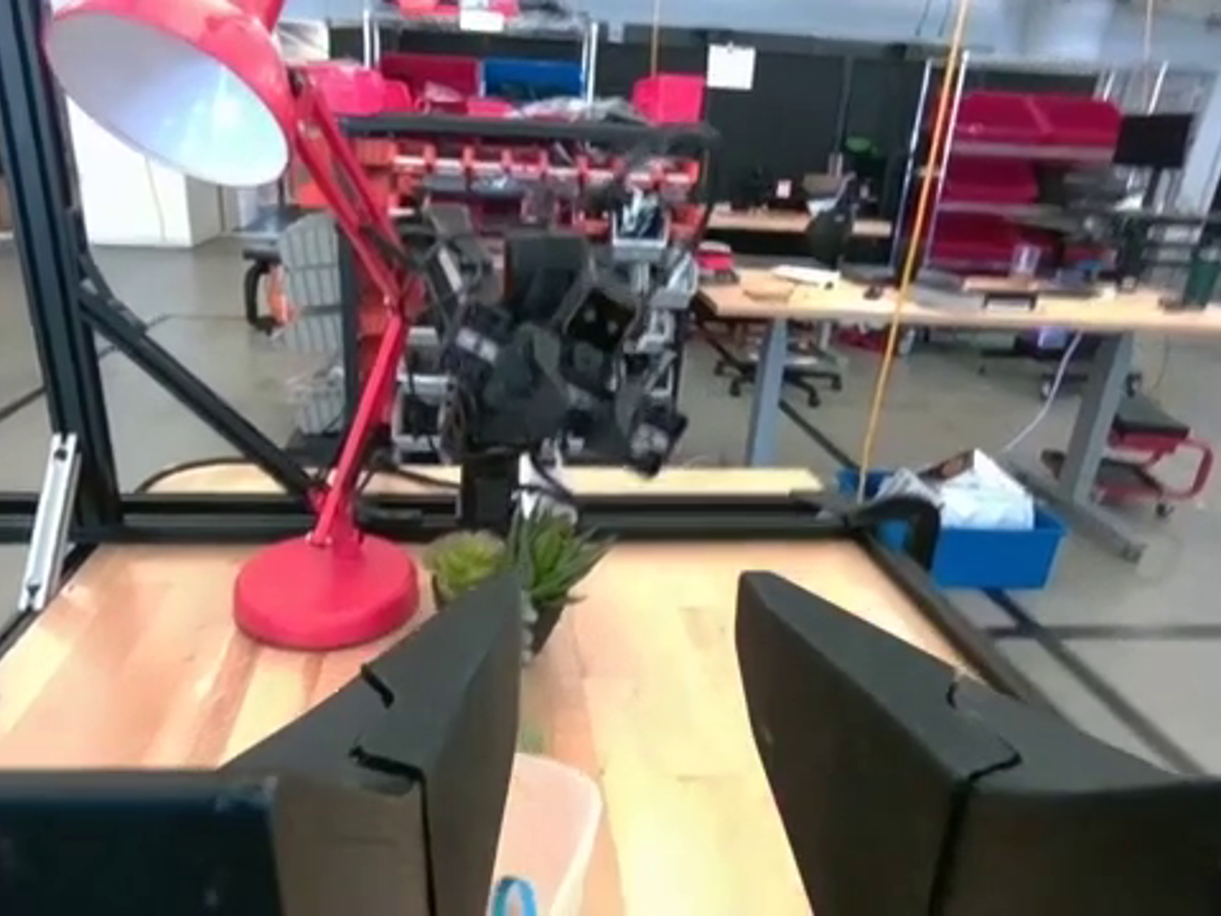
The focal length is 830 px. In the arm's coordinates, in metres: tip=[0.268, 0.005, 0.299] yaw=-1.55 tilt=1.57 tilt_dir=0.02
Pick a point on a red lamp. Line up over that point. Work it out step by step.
Red lamp: at (171, 72)
Where the gripper would land: below the picture
Offset right in the picture ≈ -0.202 m
Offset up in the picture ≈ 0.355 m
Picture right, in the arm's axes = (cos(yaw), sin(yaw)) = (cos(-1.55), sin(-1.55)) = (0.021, -1.000)
Picture up, in the arm's axes = (-sin(yaw), cos(yaw)) = (1.000, 0.021)
Move = offset right × picture right + offset up × picture up = -0.202 × (0.021, -1.000) + 0.355 × (1.000, 0.021) = (0.351, 0.209) m
Target = tip + move = (0.268, 0.005) + (0.351, 0.209) = (0.619, 0.214) m
Length of the move = √(0.351² + 0.209²) = 0.409 m
Lined up before the move (within 0.02 m)? 0.409 ≥ 0.02, so no
